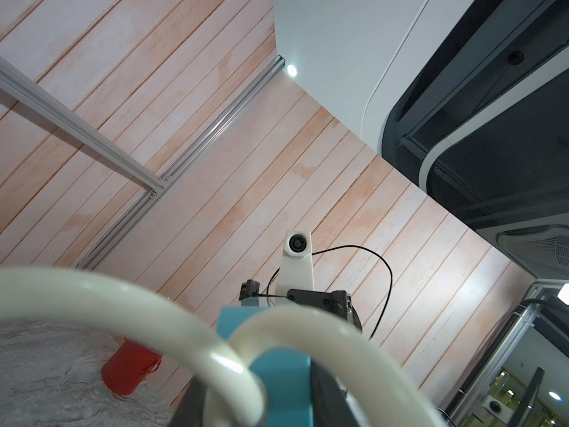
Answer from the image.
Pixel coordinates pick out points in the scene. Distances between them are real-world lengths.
Euclidean distance the point at 227,223 to the point at 420,205 ... 0.610 m
the point at 17,185 range from camera ... 0.443 m
the point at 514,23 / the point at 189,2 distance ... 2.080 m
larger camera distance the point at 45,214 or the point at 227,223 ... The point at 227,223
viewer distance to the point at 189,2 ... 0.510 m
